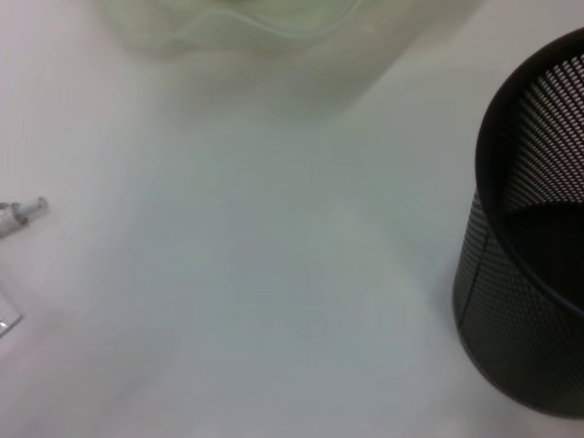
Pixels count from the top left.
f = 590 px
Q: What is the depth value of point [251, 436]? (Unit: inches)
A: Depth: 8.4 inches.
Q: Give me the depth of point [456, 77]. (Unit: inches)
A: About 10.5 inches.
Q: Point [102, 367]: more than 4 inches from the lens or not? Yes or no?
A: yes
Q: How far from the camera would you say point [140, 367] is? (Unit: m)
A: Estimated at 0.233 meters.
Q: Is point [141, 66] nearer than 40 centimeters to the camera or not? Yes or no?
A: yes
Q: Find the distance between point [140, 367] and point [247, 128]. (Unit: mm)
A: I get 115 millimeters.
